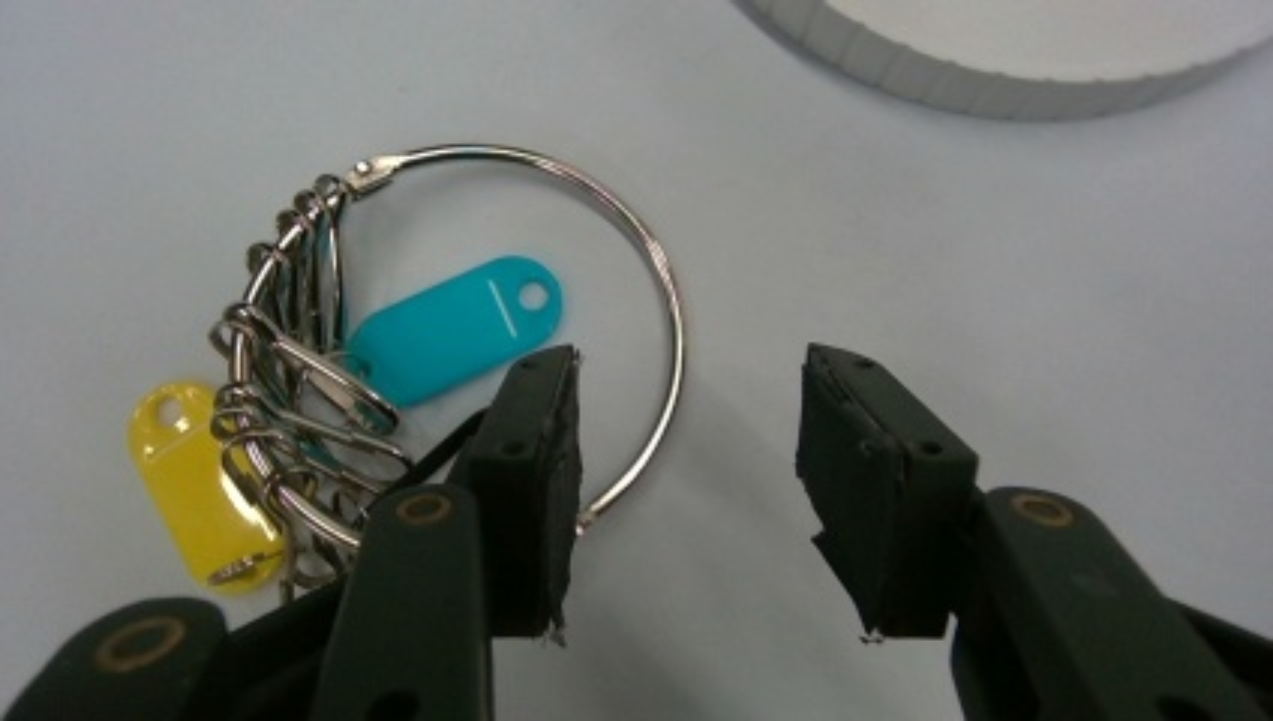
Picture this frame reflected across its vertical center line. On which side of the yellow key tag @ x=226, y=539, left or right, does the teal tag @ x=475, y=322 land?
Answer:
left
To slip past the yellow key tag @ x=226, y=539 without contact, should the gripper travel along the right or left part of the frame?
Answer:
right
